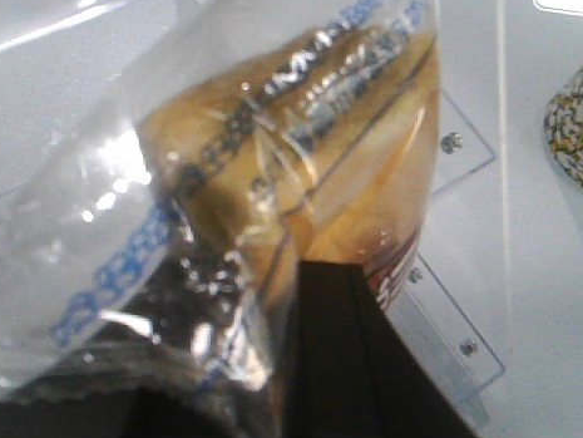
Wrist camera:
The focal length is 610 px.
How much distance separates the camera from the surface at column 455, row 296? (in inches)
Around 13.9 inches.
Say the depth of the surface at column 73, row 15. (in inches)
Depth: 14.6 inches.
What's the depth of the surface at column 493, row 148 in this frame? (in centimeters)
39.6 centimeters or so.
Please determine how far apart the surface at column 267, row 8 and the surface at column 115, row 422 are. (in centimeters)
The distance is about 13.5 centimeters.
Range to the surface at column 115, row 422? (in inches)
2.8 inches or so.
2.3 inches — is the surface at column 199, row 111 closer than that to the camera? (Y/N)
N
